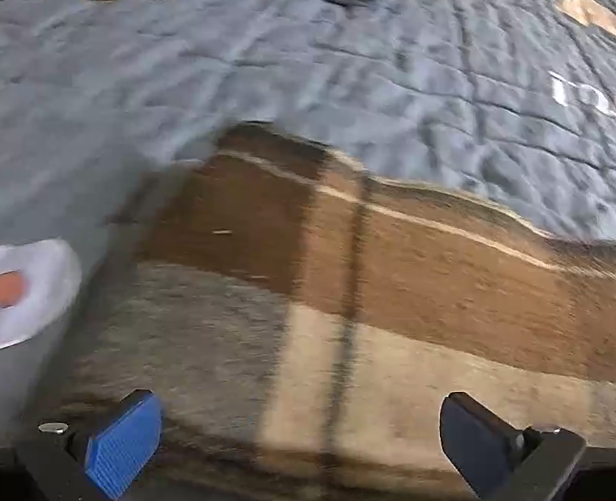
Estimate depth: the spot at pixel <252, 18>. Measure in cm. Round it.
I'd say 46 cm.
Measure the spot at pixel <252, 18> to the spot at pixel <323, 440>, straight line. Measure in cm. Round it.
It's about 40 cm.
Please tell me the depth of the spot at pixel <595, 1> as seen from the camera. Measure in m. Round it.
Around 0.86 m.
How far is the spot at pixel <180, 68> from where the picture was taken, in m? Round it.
0.38 m or so.
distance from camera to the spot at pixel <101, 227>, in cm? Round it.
It's about 26 cm away.
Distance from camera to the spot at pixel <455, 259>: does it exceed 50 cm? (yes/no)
No.
